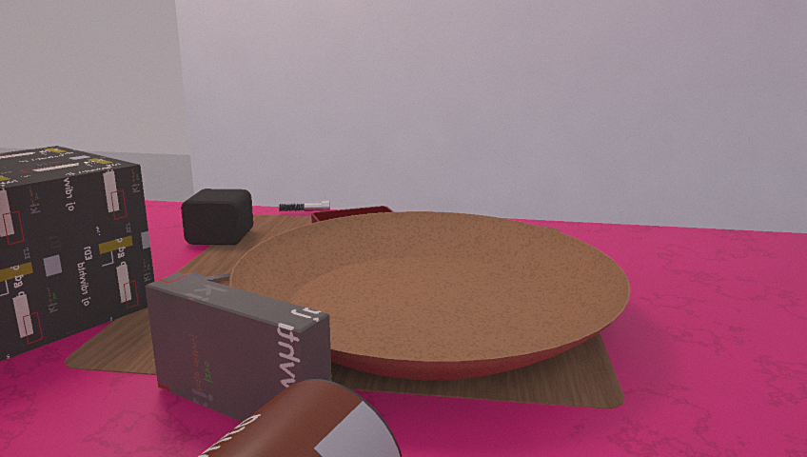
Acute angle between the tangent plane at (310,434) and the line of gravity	70°
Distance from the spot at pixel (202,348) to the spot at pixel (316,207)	31.2 cm
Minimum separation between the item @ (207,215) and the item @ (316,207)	3.7 cm
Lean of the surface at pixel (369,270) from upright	90°
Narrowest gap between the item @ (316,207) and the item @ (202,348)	27.5 cm
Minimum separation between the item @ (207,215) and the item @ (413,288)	7.0 cm
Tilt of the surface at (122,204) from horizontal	90°
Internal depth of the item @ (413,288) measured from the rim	2.6 cm
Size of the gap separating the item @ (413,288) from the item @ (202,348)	0.9 cm
